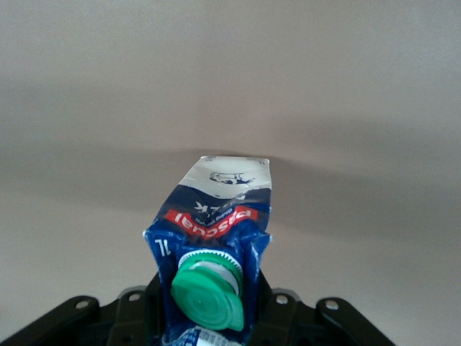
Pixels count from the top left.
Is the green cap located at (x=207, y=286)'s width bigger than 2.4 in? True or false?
False
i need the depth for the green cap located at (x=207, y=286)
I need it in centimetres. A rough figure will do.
11
